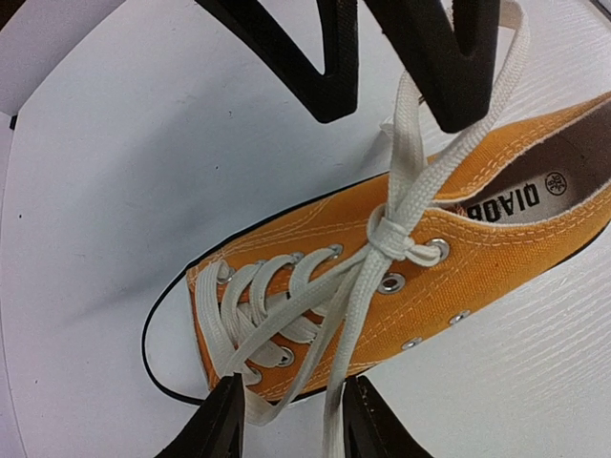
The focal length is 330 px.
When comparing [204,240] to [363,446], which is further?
[204,240]

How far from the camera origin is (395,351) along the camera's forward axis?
0.11 m

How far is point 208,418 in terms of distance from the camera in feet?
0.22

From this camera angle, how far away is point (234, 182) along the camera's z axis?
0.648 feet

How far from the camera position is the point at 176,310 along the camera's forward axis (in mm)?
142

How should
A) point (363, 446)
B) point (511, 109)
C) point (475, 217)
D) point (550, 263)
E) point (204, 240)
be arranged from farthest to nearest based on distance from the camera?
point (204, 240) > point (511, 109) > point (475, 217) > point (550, 263) > point (363, 446)

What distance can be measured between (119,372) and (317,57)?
0.27m

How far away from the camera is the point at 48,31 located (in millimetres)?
351

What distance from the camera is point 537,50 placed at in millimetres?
146

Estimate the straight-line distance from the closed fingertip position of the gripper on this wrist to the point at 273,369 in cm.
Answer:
2.6

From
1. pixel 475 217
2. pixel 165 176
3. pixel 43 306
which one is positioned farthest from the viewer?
pixel 43 306

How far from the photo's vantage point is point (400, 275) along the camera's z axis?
97mm

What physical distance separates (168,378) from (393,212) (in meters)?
0.13

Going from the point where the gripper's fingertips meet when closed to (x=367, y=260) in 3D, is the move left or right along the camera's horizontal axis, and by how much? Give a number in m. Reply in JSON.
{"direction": "right", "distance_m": 0.017}

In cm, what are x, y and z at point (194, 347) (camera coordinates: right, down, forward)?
(-4.5, 5.5, 13.2)

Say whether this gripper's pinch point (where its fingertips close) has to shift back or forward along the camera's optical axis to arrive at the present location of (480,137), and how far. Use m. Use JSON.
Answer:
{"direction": "back", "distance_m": 0.023}

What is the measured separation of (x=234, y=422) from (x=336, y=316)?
0.04 meters

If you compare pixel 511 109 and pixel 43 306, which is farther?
pixel 43 306

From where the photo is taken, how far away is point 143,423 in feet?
0.60

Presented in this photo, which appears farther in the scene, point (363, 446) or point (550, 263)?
point (550, 263)

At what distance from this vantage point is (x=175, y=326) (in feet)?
0.45

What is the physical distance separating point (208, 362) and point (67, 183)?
27.0cm

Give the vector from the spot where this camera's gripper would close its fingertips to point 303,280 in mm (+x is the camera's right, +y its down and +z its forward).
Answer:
(2, -32, 17)

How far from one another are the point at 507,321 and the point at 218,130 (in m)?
0.21

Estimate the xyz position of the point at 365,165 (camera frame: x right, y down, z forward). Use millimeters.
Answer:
(36, -31, 170)

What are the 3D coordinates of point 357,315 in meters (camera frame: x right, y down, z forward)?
(0.016, 0.024, 0.082)

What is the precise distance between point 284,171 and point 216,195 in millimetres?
48
